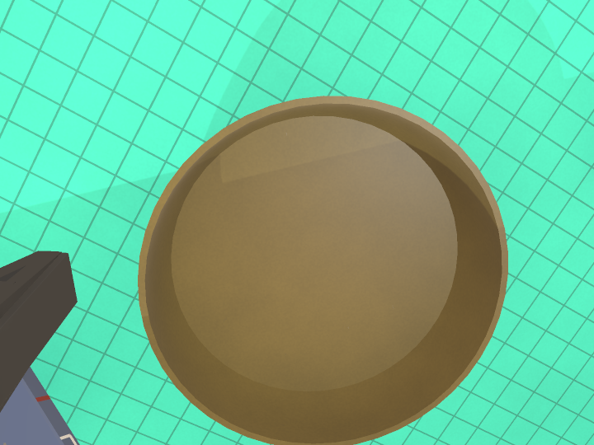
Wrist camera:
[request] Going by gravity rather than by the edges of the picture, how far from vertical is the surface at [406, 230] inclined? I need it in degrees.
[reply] 90 deg.
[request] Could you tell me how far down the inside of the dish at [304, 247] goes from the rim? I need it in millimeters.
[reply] 22 millimeters.
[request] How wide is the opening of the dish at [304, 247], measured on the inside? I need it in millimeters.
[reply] 101 millimeters.
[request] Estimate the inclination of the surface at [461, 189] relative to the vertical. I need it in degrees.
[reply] 12 deg.
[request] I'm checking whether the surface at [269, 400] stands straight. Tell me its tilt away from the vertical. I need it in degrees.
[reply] 15 deg.
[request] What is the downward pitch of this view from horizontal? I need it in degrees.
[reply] 75 deg.
